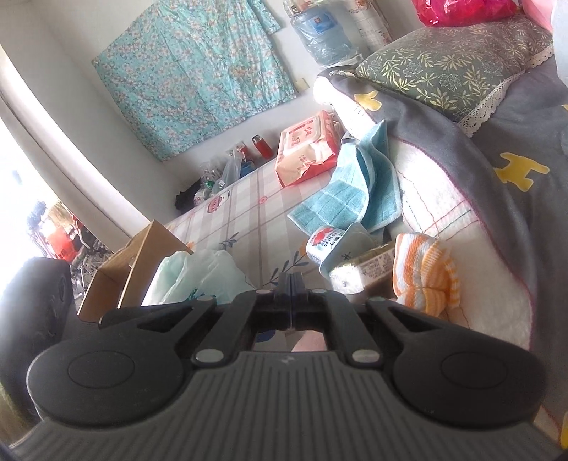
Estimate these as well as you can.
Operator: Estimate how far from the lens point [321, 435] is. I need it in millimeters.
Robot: 35
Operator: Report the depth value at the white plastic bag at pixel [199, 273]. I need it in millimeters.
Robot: 320
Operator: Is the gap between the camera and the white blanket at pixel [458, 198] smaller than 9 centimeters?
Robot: no
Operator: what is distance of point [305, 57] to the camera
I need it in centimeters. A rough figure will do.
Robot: 175
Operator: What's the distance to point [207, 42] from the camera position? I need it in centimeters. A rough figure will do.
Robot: 161
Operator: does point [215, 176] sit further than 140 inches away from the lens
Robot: no
